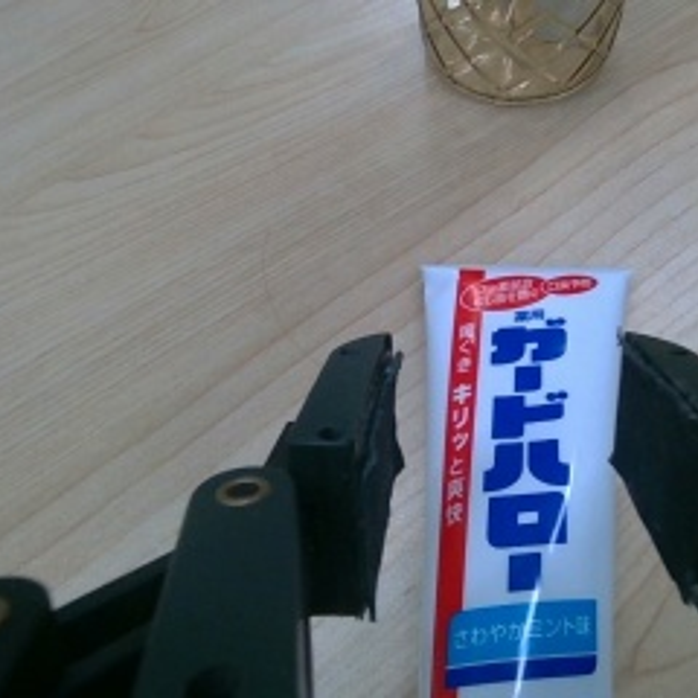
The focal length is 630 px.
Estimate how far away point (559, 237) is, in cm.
20.3
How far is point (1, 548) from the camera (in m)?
0.174
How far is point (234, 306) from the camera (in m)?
0.199
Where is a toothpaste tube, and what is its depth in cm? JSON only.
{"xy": [524, 324], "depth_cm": 17.0}
